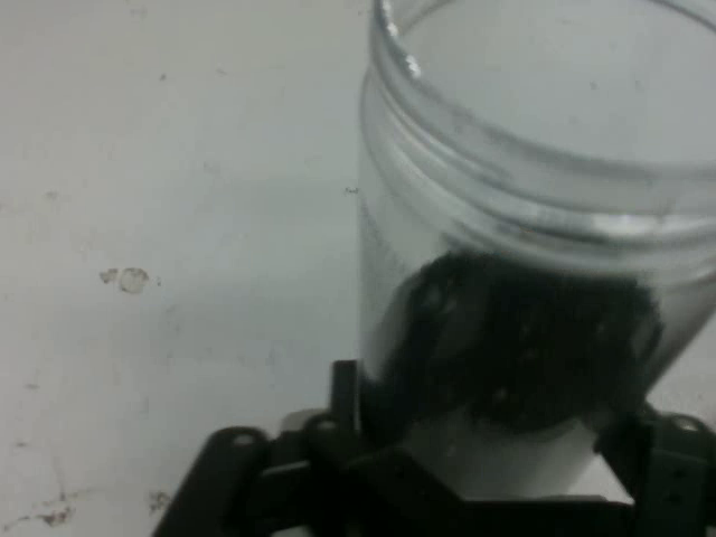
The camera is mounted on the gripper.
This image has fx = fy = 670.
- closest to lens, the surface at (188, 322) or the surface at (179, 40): the surface at (188, 322)
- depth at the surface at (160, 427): 25.7 cm
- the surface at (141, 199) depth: 32.4 cm
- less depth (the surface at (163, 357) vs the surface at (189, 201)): the surface at (163, 357)
